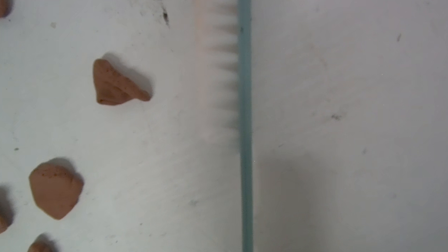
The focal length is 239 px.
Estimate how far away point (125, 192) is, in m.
0.11
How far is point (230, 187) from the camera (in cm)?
10.4
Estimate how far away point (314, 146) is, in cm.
10.0
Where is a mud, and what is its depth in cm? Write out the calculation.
Location: (55, 189)
Endpoints: (33, 171), (75, 204)
Size in pixels = √((75 − 33)² + (204 − 171)²) = 53 px
Actual size ≈ 2.6 cm
Depth = focal length × actual size ÷ size in pixels = 239 × 2.6 ÷ 53 = 11.7 cm
